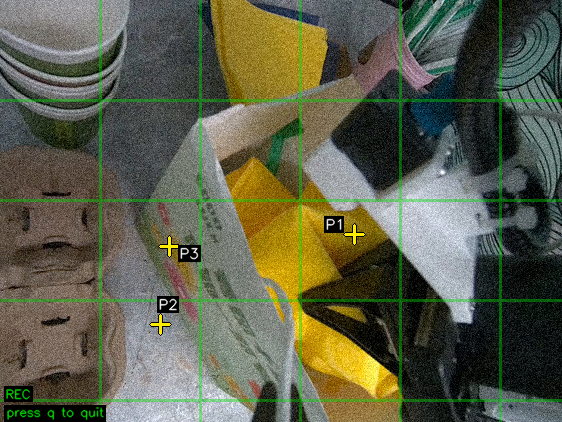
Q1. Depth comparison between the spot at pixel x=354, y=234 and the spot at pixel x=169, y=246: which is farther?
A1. spot at pixel x=169, y=246

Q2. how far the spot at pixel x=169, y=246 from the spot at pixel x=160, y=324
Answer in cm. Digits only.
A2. 13.3

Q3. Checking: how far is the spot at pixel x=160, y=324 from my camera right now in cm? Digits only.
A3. 34.9

